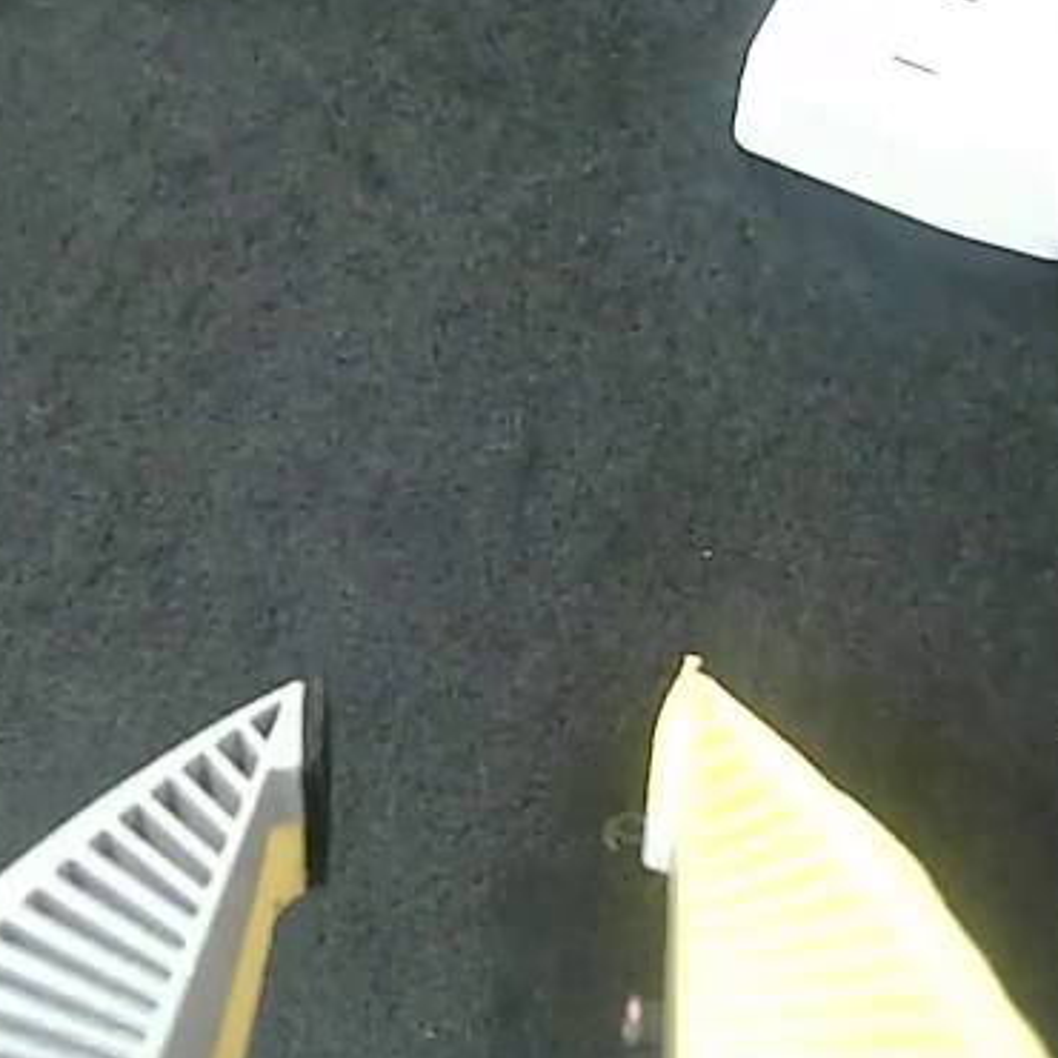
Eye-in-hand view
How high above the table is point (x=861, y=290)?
roughly 0.000 m

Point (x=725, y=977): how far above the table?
roughly 0.068 m

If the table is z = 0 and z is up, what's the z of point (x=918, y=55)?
roughly 0.020 m

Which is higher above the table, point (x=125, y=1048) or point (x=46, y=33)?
point (x=125, y=1048)

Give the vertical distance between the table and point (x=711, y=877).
roughly 0.059 m

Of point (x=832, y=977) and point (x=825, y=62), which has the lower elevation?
point (x=825, y=62)

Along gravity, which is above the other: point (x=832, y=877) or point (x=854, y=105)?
point (x=832, y=877)

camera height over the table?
roughly 0.168 m

